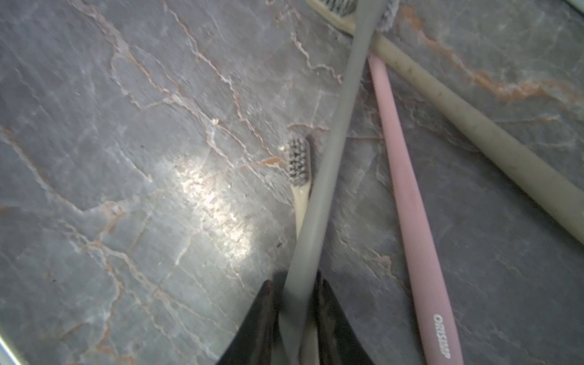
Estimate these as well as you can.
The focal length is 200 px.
distance camera to the desk located at 126,189: 10 centimeters
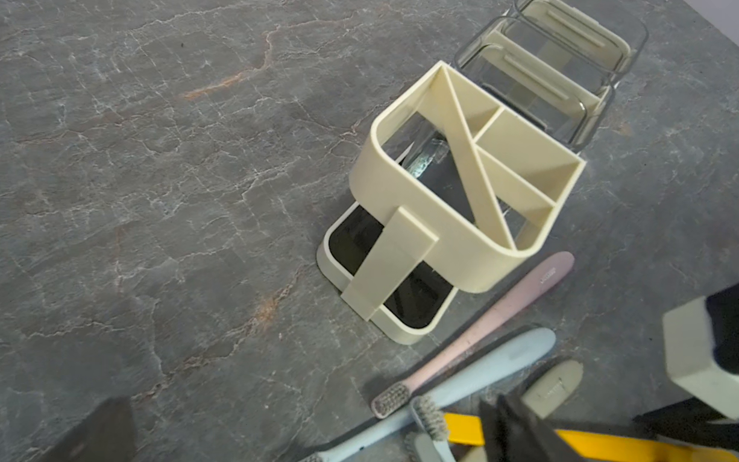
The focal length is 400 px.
distance camera to the toothbrush holder located at 419,204: 17 centimeters
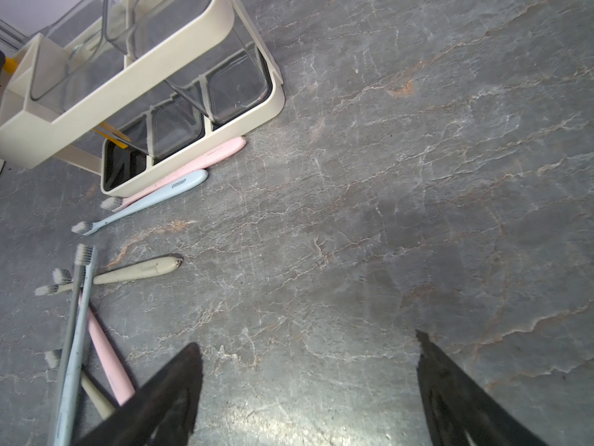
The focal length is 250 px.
distance camera to the pink toothbrush located at 216,154: 25 centimeters
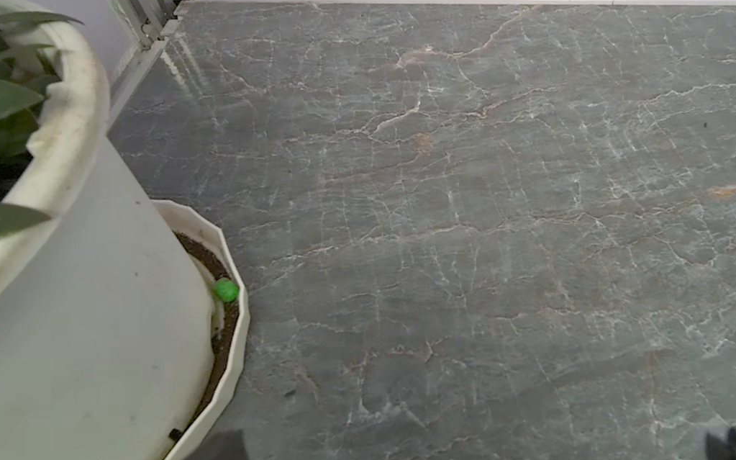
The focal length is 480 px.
distance camera to the surface at 126,456: 22 centimeters
